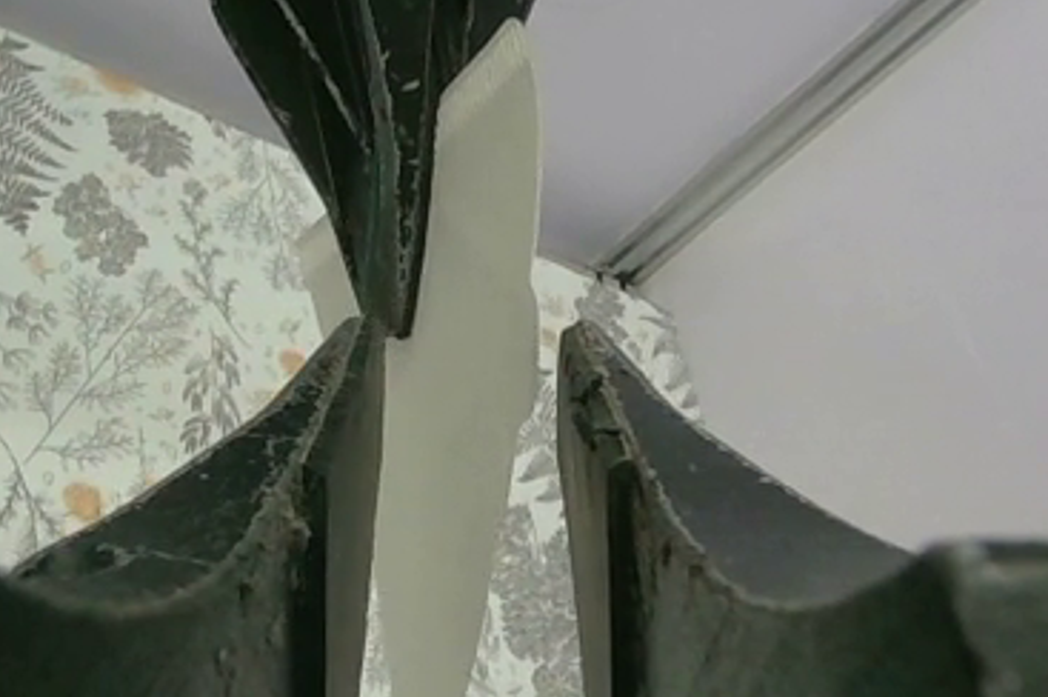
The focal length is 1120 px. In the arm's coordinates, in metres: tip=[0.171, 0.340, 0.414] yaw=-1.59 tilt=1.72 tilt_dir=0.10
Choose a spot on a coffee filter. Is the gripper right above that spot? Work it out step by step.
Coffee filter: at (469, 275)
Where the gripper would land: below the picture
Gap right in the picture ≈ 0.016 m
Gap up in the picture ≈ 0.041 m
Picture right, in the arm's axes = (cos(yaw), sin(yaw)) = (cos(-1.59), sin(-1.59)) = (-0.019, -1.000)
Picture up, in the arm's axes = (-sin(yaw), cos(yaw)) = (1.000, -0.019)
Move = gap right * picture right + gap up * picture up = 0.016 * (-0.019, -1.000) + 0.041 * (1.000, -0.019) = (0.041, -0.017) m
New position = tip + move = (0.171, 0.340) + (0.041, -0.017) = (0.212, 0.323) m
Length of the move = sqrt(0.041^2 + (-0.017)^2) = 0.044 m
Lined up (within 0.02 m)? 0.044 >= 0.02, so no
